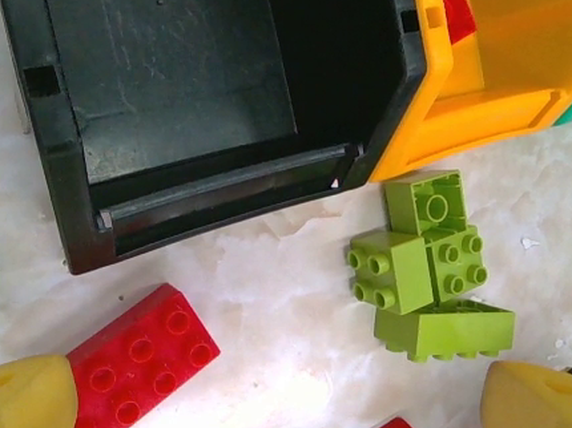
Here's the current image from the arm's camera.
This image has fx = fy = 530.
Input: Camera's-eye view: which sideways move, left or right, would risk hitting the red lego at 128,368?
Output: left
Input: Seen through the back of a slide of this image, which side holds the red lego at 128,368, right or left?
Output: right
